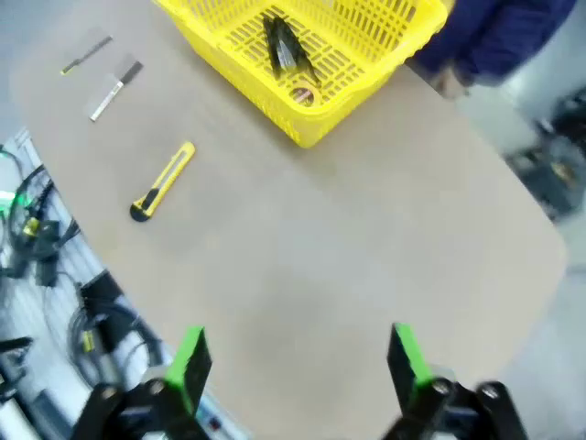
farthest of point (x=80, y=74) and point (x=341, y=288) ... point (x=80, y=74)
camera depth of point (x=379, y=165) ... 47.4 centimeters
point (x=481, y=47) observed depth ... 48.0 centimeters
point (x=487, y=396) depth (from camera) ... 7.9 centimeters
point (x=301, y=27) → point (x=258, y=374) length ... 57.8 centimeters
camera depth of point (x=301, y=27) ... 51.8 centimeters
estimated 3D distance, point (x=487, y=396) to point (x=481, y=47) ... 64.0 centimeters
